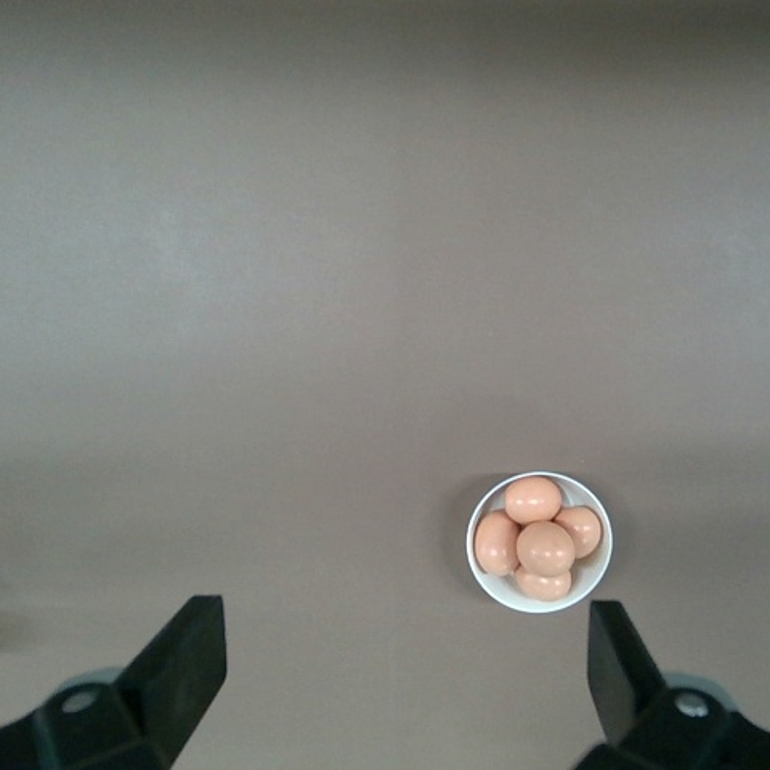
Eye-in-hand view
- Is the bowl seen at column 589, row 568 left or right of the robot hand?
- Right.
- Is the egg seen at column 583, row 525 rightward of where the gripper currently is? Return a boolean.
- True
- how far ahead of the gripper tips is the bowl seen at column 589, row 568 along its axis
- 0.34 m.
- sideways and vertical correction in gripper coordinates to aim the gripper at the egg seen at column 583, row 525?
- 0.12 m right and 0.09 m down.
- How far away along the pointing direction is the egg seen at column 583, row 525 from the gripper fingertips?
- 0.33 m.
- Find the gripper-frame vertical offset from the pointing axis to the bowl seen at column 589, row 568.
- 0.13 m down.
